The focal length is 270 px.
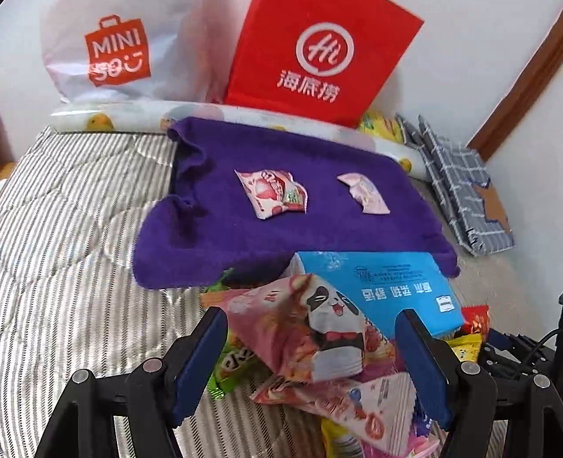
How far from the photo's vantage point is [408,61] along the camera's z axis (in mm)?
439

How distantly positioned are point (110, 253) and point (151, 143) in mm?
171

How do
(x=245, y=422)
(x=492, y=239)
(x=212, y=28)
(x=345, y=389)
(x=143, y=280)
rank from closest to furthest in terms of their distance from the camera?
1. (x=345, y=389)
2. (x=245, y=422)
3. (x=143, y=280)
4. (x=212, y=28)
5. (x=492, y=239)

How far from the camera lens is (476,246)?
0.36m

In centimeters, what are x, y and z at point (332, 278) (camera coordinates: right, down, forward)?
(3.5, 3.5, 18.2)

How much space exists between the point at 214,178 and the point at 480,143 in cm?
73.2

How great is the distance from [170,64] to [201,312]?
294 mm

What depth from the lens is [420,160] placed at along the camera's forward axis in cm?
46.2

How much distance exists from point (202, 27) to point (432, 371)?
16.60 inches

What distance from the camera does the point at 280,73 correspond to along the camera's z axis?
13.69 inches

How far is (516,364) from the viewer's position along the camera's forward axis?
6.24 inches

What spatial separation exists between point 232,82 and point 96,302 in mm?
332

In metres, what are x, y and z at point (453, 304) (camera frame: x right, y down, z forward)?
(0.157, 0.069, 0.205)

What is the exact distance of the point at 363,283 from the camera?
187mm

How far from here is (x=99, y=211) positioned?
8.84 inches

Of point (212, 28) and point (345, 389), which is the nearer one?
point (345, 389)

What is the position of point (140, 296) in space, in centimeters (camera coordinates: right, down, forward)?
(-11.3, 5.1, 19.0)

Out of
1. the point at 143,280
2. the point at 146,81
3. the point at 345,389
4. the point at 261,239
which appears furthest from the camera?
the point at 146,81

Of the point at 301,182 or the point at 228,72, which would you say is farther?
the point at 228,72

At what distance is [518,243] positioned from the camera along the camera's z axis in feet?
1.66

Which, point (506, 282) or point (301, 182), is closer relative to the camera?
point (301, 182)

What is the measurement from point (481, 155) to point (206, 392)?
2.768 ft

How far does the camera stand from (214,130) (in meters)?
0.32
